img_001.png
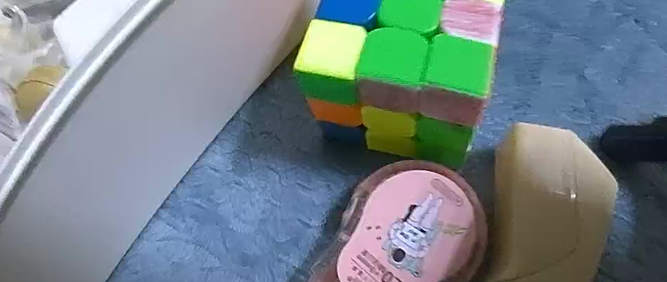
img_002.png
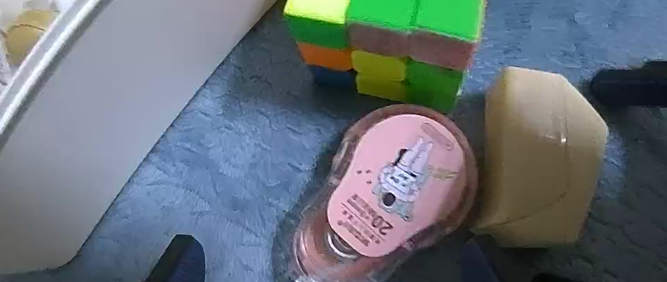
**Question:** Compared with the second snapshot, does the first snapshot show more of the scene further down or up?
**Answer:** up

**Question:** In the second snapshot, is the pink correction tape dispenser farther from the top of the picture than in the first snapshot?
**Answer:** no

